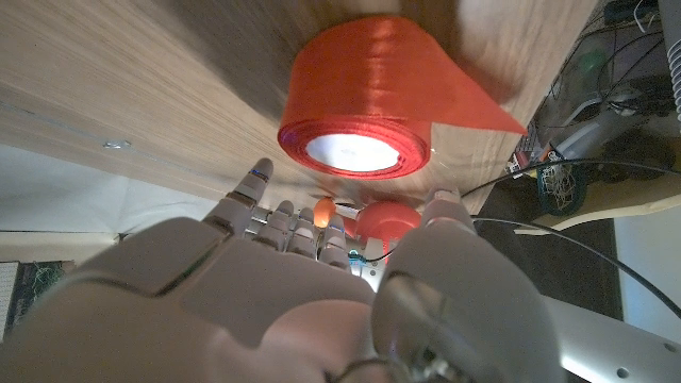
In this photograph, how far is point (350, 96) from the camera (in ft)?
0.335

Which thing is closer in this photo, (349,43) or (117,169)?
(349,43)

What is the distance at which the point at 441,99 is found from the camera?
0.341 ft

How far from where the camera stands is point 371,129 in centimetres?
11.1

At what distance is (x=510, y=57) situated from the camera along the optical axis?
0.116 m

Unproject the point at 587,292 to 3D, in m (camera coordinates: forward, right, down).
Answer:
(1.431, 1.526, 0.530)

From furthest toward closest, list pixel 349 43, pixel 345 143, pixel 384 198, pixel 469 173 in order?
pixel 384 198 > pixel 469 173 > pixel 345 143 > pixel 349 43

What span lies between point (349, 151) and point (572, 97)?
59.76 inches

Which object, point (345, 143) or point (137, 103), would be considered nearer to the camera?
point (345, 143)

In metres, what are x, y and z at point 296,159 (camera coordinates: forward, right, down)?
(0.163, -0.027, -0.025)

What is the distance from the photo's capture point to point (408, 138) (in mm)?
116

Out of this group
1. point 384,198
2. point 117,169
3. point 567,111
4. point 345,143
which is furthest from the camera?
point 567,111

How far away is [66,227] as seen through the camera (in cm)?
46.5

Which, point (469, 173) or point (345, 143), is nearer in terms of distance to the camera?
point (345, 143)

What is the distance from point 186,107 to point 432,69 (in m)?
0.200

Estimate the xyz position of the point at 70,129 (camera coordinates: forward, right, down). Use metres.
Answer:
(0.292, -0.328, -0.078)

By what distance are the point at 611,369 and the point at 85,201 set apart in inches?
32.75

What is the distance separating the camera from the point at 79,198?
0.482m

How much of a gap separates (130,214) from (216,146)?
1.524 feet

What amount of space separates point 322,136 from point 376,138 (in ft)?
0.094

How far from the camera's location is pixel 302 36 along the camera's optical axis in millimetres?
120

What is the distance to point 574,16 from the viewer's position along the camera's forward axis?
9.4 centimetres

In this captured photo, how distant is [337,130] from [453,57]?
0.069 m
